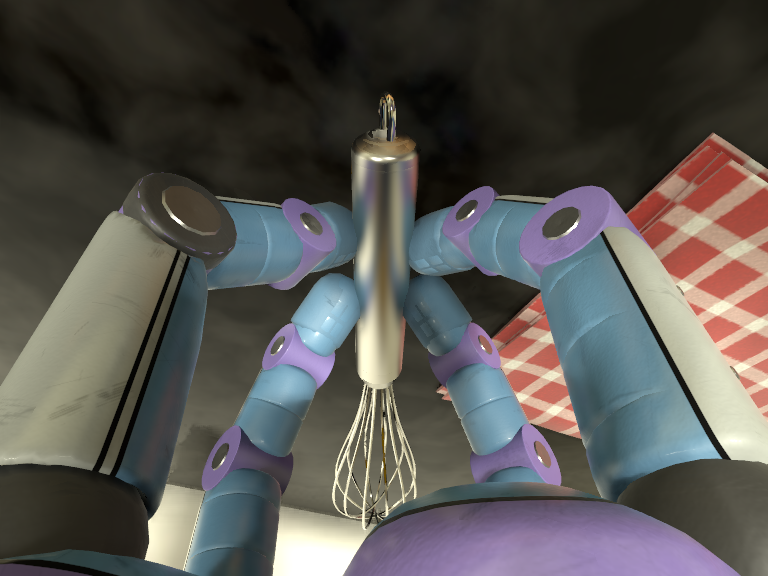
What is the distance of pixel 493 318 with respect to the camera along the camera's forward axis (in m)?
0.279

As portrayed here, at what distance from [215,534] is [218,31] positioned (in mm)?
171

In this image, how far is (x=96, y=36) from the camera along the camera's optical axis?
170 millimetres

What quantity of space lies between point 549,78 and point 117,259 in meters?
0.169

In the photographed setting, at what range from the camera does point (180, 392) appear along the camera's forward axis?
0.224ft

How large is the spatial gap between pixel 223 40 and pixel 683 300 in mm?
175

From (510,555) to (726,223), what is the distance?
0.251 meters

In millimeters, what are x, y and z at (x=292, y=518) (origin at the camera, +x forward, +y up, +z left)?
(525, -271, 108)

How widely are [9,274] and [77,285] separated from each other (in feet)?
0.848

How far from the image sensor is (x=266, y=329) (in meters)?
0.293

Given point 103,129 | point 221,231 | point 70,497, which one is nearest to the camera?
point 70,497

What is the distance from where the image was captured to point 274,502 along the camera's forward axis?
137mm

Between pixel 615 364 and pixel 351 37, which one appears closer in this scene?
pixel 615 364

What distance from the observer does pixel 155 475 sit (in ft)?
0.191

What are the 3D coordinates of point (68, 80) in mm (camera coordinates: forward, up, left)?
(182, 84, 128)

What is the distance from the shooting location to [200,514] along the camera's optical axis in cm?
13.2

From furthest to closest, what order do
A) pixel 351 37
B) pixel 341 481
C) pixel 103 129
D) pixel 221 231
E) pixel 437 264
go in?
pixel 341 481
pixel 103 129
pixel 351 37
pixel 437 264
pixel 221 231

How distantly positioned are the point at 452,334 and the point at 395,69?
0.347 feet

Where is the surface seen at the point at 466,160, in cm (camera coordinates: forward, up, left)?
(20.3, 5.8, -3.7)

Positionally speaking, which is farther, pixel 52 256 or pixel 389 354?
pixel 52 256

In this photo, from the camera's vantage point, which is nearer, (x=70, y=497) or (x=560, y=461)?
(x=70, y=497)

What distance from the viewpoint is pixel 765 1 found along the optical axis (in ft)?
0.513

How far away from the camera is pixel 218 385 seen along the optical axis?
343mm
